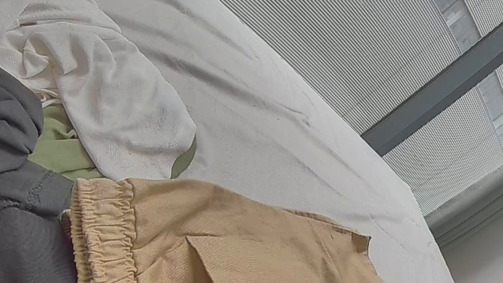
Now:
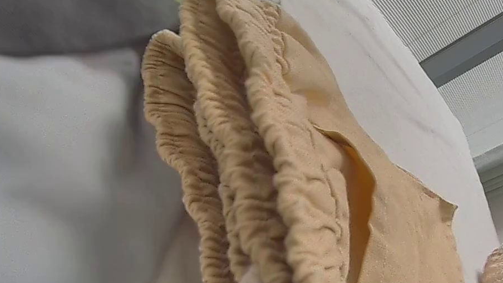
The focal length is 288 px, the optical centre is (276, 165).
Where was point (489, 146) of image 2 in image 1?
[441, 200]
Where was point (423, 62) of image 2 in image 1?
[367, 129]
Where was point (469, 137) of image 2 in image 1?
[418, 191]
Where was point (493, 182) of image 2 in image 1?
[448, 235]
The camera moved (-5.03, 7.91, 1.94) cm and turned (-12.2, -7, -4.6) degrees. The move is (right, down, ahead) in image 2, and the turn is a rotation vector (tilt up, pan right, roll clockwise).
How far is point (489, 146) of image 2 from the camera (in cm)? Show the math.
In image 1: (441, 200)
Lens distortion: too large to triangulate
Estimated depth: about 154.1 cm
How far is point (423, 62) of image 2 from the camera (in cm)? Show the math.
In image 1: (367, 129)
Lens distortion: too large to triangulate
Estimated depth: about 134.5 cm
